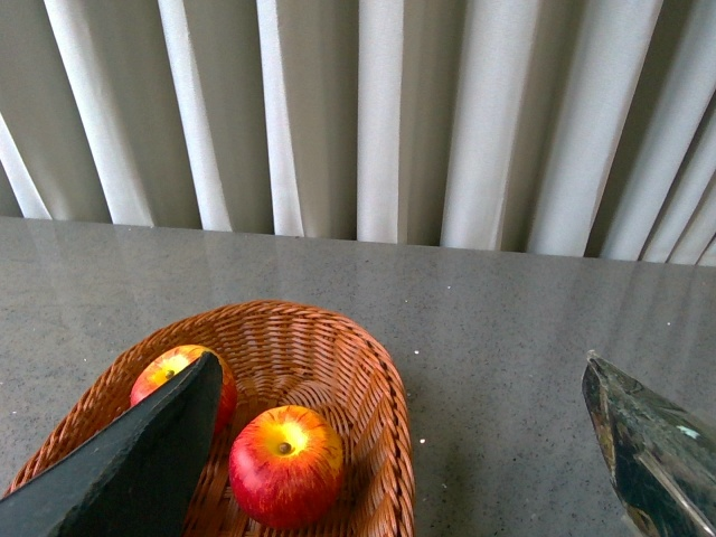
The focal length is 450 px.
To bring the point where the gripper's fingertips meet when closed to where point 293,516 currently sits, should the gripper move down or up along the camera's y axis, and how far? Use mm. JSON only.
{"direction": "down", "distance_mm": 121}

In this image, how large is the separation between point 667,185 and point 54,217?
3.036 ft

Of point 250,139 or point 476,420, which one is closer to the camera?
point 476,420

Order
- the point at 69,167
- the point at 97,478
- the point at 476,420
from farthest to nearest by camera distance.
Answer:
the point at 69,167 > the point at 476,420 > the point at 97,478

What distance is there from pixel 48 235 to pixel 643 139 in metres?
0.88

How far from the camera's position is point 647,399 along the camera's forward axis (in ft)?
0.26

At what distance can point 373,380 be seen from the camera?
1.148 ft

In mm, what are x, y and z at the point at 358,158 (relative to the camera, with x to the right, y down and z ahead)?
(2, -159, 615)

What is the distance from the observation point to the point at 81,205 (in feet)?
2.44

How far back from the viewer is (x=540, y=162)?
0.62 metres

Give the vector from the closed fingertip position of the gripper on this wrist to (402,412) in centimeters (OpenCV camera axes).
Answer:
(2.2, 7.4, 20.5)

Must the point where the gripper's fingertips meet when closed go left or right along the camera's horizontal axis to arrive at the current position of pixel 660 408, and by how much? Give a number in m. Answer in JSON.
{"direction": "right", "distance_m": 0.045}

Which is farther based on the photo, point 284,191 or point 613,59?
point 284,191

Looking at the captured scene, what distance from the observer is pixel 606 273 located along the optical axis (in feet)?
2.01

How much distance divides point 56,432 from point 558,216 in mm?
622

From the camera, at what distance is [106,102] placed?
604 mm

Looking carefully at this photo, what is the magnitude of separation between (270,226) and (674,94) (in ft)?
1.91

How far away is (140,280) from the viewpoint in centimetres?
59.2

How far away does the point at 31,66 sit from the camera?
2.010 feet

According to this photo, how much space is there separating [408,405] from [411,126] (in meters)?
0.35

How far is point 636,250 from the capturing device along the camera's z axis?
0.64 metres

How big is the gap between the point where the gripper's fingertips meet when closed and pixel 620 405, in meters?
0.04

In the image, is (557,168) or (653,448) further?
(557,168)

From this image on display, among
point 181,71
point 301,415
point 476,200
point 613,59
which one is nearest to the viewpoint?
point 301,415

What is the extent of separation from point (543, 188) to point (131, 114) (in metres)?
0.60

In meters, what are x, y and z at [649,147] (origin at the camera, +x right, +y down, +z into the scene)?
(0.378, -0.163, 0.571)

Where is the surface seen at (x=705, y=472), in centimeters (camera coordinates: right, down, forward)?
(5.3, 3.0, 6.7)
